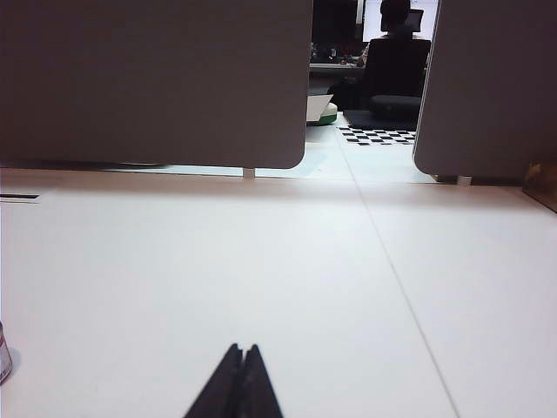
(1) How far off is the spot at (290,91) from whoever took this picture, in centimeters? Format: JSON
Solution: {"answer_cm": 67.1}
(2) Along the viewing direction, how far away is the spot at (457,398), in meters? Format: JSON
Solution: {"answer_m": 0.309}
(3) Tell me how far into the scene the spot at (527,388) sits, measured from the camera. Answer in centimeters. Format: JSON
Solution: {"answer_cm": 32.0}
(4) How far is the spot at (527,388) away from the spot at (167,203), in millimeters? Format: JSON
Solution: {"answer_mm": 515}
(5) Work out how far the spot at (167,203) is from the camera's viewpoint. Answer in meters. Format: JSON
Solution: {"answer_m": 0.630}
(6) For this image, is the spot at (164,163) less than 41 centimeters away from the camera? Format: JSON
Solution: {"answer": false}
